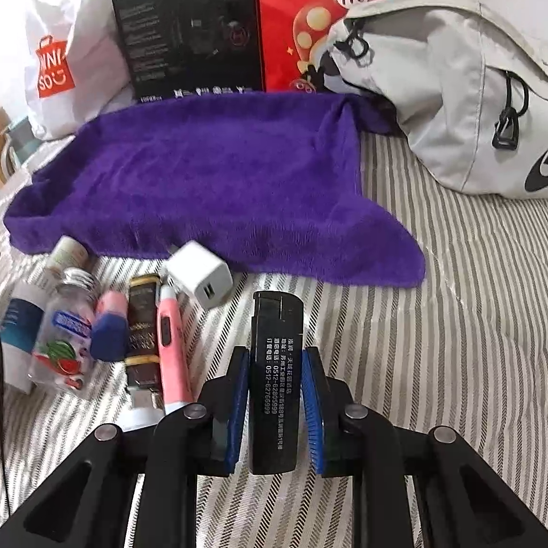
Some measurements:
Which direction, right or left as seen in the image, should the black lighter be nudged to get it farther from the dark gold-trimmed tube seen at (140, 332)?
right
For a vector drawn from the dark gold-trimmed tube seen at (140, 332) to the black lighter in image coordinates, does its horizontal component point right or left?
right
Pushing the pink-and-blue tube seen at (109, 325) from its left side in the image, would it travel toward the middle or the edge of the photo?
the middle
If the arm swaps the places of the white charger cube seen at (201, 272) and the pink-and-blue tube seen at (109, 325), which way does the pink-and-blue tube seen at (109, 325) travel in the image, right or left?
right
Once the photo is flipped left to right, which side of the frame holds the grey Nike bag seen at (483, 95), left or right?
left
